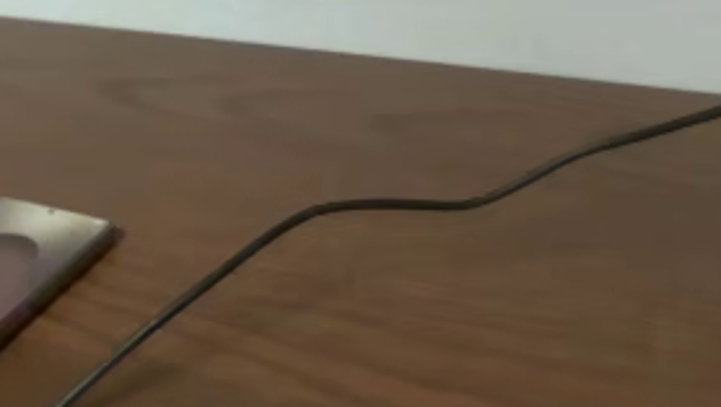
the spot at pixel <35, 11>/the spot at pixel <698, 359> farther from lens ... The spot at pixel <35, 11>.
the spot at pixel <226, 330> observed depth ... 15 inches.
the spot at pixel <294, 66> vs the spot at pixel <35, 296> closest ... The spot at pixel <35, 296>.
measured depth of the spot at pixel <73, 369> ... 14 inches.
lens-to-spot at pixel <566, 203> distance ... 18 inches.
